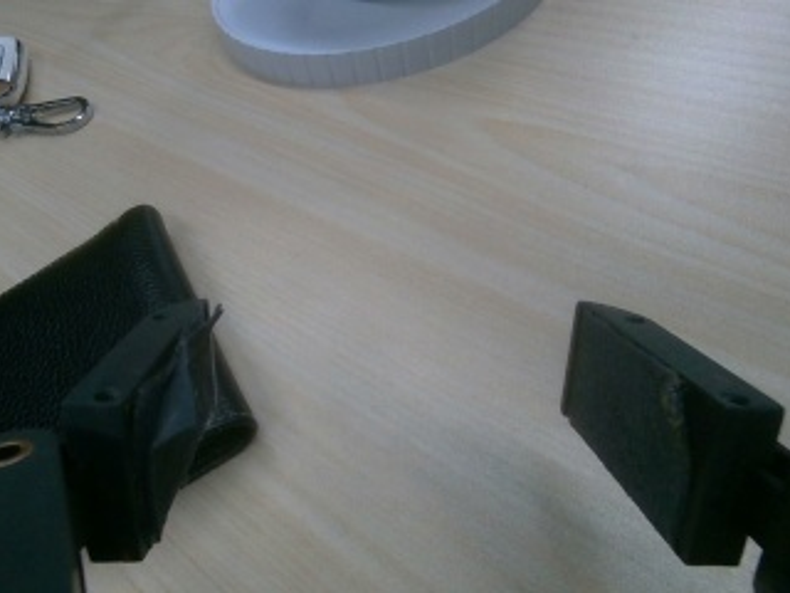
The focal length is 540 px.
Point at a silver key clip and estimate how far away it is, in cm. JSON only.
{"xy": [40, 117], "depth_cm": 26.7}
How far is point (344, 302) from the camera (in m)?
0.166
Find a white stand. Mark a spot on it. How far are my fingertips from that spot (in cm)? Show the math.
Where the fingertips would meet: at (382, 327), depth ≈ 11.2 cm
White stand: at (302, 43), depth ≈ 22.9 cm
Forward = object depth − fingertip depth = 22.9 − 11.2 = 11.7 cm
Right of the fingertips ≈ -2.5 cm
Down from the fingertips ≈ -11.5 cm
Distance = √(forward² + right² + down²) = √(11.7² + (-2.5)² + (-11.5)²) = 16.6 cm
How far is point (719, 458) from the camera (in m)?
0.065
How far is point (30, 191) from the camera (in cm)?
23.5
